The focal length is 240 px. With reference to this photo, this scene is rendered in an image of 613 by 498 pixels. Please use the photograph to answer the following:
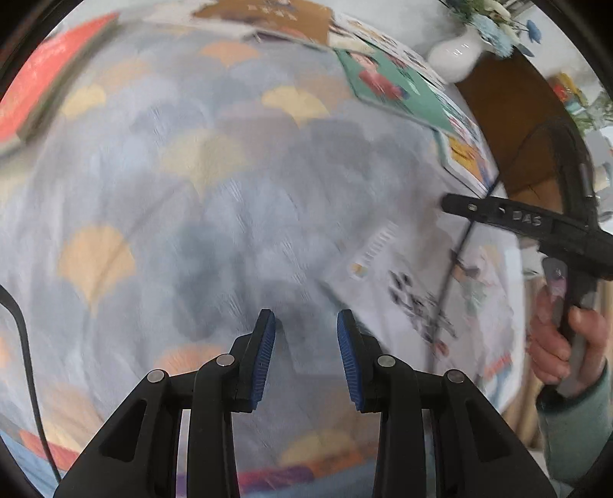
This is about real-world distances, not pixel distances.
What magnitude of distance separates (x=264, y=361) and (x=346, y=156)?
0.150 metres

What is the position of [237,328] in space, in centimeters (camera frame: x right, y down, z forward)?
(-3.6, 4.0, 11.9)

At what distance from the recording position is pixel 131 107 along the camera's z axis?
0.112 m

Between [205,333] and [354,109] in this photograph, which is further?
[354,109]

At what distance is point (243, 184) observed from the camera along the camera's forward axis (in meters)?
0.134

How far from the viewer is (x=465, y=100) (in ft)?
1.234

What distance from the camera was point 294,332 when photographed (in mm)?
130

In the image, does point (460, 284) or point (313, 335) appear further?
point (460, 284)

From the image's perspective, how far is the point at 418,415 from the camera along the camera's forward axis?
0.162ft

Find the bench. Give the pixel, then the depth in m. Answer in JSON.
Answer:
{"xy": [237, 215], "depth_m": 0.130}

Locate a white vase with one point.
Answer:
(456, 58)

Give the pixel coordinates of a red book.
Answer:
(41,84)

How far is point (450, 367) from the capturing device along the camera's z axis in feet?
0.566

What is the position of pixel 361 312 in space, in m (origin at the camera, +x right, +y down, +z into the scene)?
(0.037, 0.038, 0.148)

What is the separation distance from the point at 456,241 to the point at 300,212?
16.5 centimetres

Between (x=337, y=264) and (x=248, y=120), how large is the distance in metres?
0.117

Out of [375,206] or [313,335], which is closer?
[313,335]

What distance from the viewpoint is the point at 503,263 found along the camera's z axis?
0.248 m

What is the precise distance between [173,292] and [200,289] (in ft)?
0.049

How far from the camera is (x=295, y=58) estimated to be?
17.4cm
